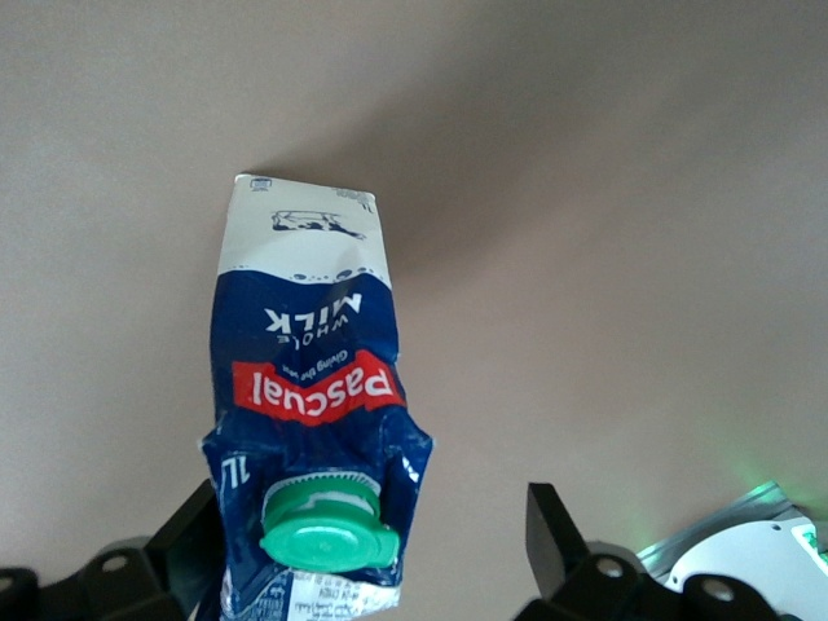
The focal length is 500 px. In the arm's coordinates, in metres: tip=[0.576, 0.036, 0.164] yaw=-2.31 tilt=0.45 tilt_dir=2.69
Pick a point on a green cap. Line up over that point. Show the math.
Green cap: pixel (320, 520)
Where the gripper would land: (384, 494)
Offset right in the picture ≈ -0.017 m
Offset up in the picture ≈ 0.033 m, after correcting for the viewing angle (in raw pixels, the point is below the landing spot)
Picture right, in the arm's axes = (cos(yaw), sin(yaw)) = (cos(-2.31), sin(-2.31)) = (-0.674, -0.739)
Picture up, in the arm's axes = (-sin(yaw), cos(yaw)) = (0.739, -0.674)
Move = offset right × picture right + offset up × picture up = -0.017 × (-0.674, -0.739) + 0.033 × (0.739, -0.674) = (0.036, -0.010) m
New position = tip + move = (0.576, 0.036) + (0.036, -0.010) = (0.612, 0.026) m
Distance to move = √(0.036² + (-0.010)²) = 0.037 m
Lined up before the move (within 0.02 m)? 0.037 ≥ 0.02, so no
